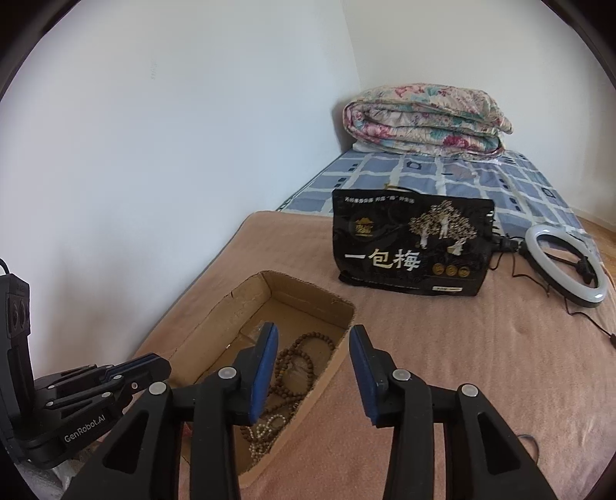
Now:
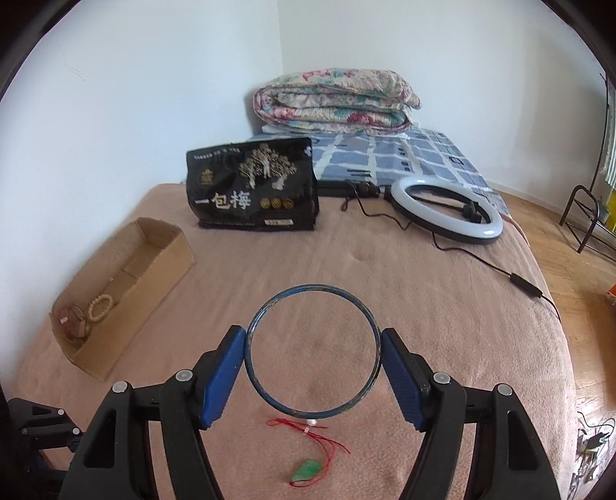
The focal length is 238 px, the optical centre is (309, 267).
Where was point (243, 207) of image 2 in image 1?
[409, 268]
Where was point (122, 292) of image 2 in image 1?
hidden
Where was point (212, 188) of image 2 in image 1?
[370, 242]
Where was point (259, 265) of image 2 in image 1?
[438, 344]
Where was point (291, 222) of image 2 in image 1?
[459, 289]
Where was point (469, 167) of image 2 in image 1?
[561, 201]
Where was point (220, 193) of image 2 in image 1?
[380, 249]
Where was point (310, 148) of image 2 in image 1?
[493, 212]
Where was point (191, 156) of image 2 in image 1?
[340, 197]
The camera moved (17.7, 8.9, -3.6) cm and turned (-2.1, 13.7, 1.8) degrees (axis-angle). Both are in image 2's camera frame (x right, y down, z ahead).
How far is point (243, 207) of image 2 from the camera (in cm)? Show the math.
Match in image 1: (409, 268)
Lens distortion: too large to triangulate
Estimated depth ≈ 38.3 cm
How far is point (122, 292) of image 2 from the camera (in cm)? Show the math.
Match in image 1: hidden, so can't triangulate
Estimated depth ≈ 30.4 cm
